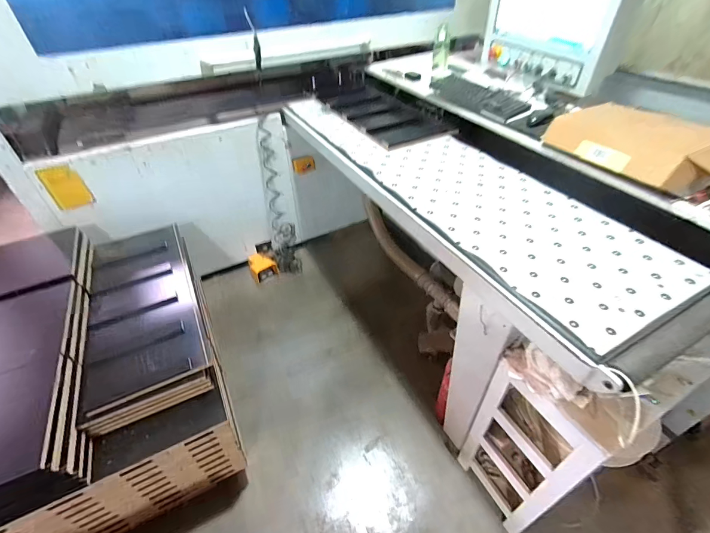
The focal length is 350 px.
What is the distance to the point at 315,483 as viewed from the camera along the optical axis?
1309 mm

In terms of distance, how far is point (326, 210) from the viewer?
2.050 meters

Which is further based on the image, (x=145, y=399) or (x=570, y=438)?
(x=145, y=399)

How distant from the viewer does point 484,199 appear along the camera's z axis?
1.064m

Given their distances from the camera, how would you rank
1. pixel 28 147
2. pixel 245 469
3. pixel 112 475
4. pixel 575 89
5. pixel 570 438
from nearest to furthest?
1. pixel 570 438
2. pixel 112 475
3. pixel 575 89
4. pixel 245 469
5. pixel 28 147

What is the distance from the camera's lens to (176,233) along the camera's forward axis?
5.194ft

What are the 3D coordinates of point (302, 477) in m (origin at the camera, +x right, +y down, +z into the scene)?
(-0.197, 0.783, 1.309)

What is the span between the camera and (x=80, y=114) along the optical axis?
1.544 m

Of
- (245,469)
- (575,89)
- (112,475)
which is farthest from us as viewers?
(245,469)

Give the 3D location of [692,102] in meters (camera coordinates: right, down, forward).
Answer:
(1.095, -0.532, 1.142)

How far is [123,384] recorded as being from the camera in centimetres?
106.7

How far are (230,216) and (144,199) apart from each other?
16.30 inches

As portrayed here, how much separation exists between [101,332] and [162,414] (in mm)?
362

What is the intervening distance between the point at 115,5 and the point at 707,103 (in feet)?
7.027

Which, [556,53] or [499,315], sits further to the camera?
[556,53]

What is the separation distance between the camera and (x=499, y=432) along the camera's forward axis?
1.118 meters

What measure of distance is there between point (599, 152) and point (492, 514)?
47.44 inches

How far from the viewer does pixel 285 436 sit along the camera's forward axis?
4.508 ft

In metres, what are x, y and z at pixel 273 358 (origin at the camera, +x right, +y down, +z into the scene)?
(-0.373, 0.419, 1.608)

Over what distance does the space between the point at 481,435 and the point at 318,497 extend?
632 millimetres

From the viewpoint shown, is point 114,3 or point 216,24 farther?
point 216,24

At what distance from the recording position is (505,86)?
4.253 ft

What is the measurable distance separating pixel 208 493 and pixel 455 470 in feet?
2.974
